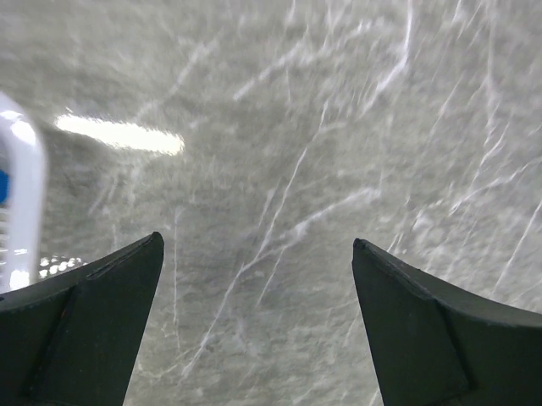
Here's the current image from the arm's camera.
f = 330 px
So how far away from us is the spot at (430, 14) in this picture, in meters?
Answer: That's 0.332 m.
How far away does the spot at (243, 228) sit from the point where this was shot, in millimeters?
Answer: I'd estimate 295 mm.
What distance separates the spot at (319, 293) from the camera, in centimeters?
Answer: I'd say 32.1 cm.
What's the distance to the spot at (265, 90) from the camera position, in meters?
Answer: I'd estimate 0.290 m.
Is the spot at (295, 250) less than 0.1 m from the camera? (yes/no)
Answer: no
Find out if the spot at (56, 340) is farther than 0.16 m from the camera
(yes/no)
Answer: no
